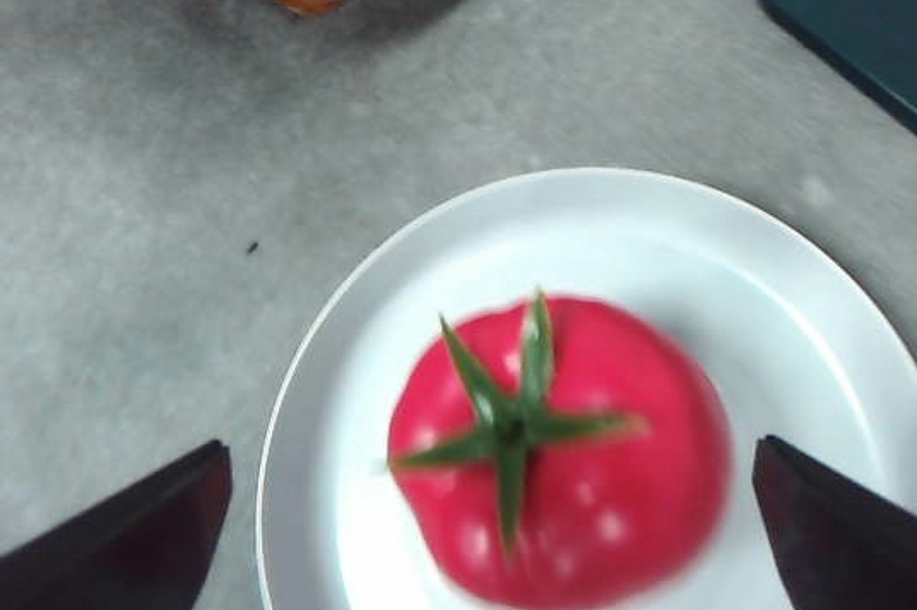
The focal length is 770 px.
<question>fingers to the plate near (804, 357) how far</question>
<answer>129 mm.</answer>
<question>distance from fingertips to the glossy red tomato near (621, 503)?</question>
<answer>50 mm.</answer>
